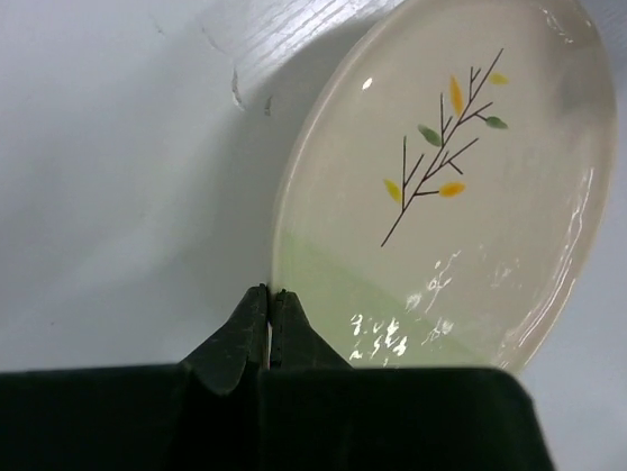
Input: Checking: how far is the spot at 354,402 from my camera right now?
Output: roughly 0.033 m
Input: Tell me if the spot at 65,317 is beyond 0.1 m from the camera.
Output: yes
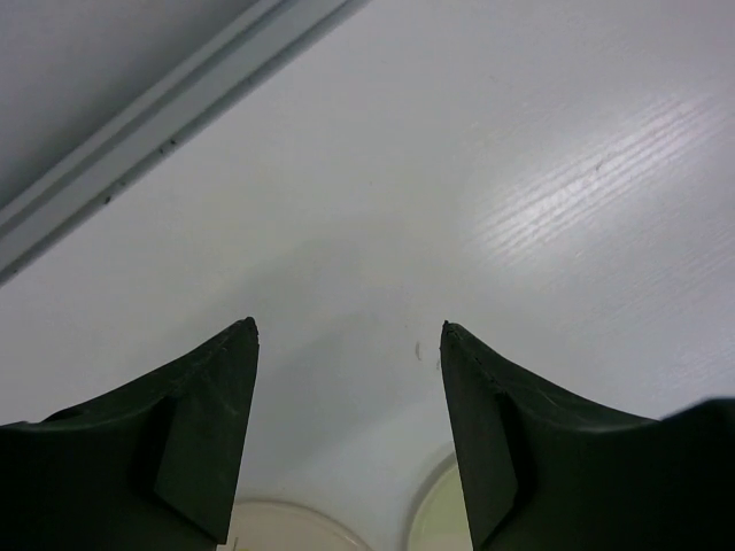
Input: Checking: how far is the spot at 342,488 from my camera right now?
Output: roughly 0.320 m
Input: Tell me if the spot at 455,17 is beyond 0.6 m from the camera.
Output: no
